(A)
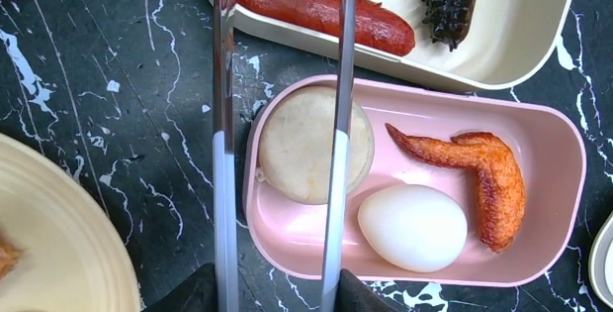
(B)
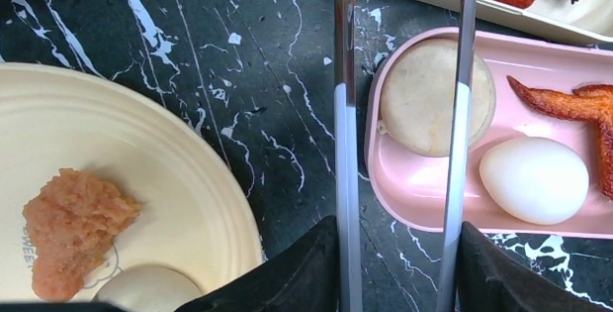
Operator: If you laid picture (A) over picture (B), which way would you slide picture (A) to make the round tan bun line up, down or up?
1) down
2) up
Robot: 2)
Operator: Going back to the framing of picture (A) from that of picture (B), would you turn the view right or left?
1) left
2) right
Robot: 2)
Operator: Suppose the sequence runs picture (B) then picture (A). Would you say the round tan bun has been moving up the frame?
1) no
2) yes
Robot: 1)
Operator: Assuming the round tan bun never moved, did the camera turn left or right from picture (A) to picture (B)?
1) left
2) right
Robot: 1)
